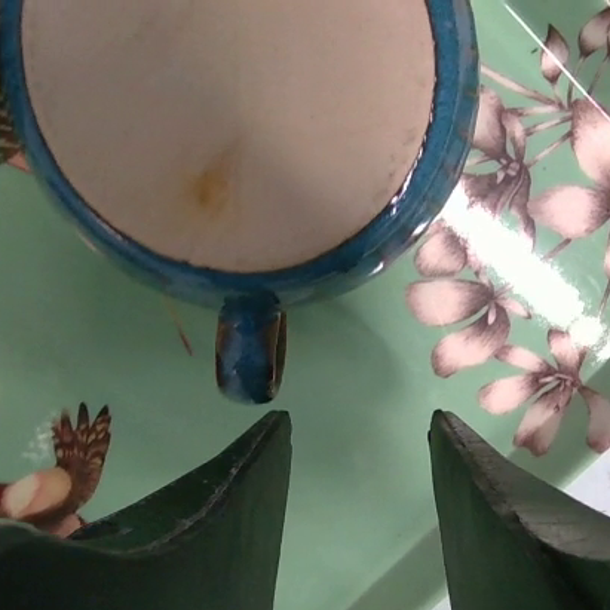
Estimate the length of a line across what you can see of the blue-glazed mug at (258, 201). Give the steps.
Physical span ~ 6.5 cm
Endpoints: (60, 201), (444, 201)
Span in pixels = 444 - 60 = 384 px
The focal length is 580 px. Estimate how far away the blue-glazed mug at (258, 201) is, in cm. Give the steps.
Distance = focal length * physical span / span in pixels = 580 * 6.5 / 384 = 9.8 cm
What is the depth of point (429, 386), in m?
0.173
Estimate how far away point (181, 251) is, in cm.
9.7
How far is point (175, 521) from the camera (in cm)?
7.9
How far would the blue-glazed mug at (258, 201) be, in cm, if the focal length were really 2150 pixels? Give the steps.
Distance = focal length * physical span / span in pixels = 2150 * 6.5 / 384 = 36.4 cm
